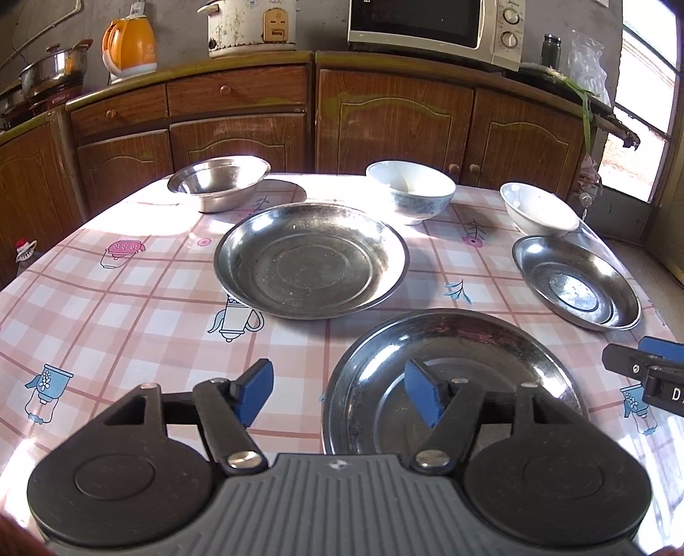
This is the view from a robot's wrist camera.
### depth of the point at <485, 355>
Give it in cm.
26.5

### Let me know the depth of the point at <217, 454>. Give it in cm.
6.3

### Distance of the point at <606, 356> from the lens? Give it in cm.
25.8

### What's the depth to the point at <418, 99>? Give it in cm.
63.7

